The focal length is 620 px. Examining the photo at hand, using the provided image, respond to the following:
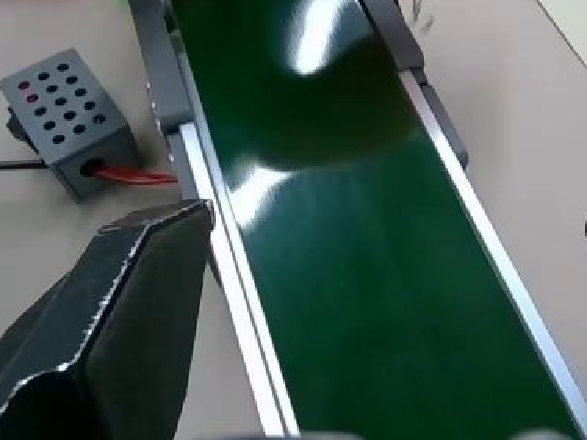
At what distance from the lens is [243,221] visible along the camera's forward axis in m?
0.22

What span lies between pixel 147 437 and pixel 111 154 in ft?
0.79

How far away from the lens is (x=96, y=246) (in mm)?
75

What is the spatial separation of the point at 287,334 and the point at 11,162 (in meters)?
0.17

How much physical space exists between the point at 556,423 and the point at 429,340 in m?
0.04

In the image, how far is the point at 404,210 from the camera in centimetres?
22.1

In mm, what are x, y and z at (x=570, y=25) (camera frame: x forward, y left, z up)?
(347, -164, 115)

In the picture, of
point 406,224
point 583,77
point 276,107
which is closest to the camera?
point 406,224

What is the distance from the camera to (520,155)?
0.998ft

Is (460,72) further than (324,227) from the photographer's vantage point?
Yes

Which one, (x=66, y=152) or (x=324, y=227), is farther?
(x=66, y=152)

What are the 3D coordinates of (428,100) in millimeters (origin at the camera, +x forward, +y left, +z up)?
(248, -55, 49)

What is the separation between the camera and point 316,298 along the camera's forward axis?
205mm

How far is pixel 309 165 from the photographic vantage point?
0.23 m

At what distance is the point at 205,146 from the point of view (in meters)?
0.24

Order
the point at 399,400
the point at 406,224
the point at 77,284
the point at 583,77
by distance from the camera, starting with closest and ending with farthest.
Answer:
the point at 77,284, the point at 399,400, the point at 406,224, the point at 583,77

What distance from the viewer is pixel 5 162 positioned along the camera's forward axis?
0.29 meters

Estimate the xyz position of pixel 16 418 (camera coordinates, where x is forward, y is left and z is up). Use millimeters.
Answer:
(59, 24, -18)

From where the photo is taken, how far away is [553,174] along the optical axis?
0.974ft

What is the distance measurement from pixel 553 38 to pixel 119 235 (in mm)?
336

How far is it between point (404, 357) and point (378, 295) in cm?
2.2

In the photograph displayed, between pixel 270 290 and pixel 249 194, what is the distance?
0.04 m
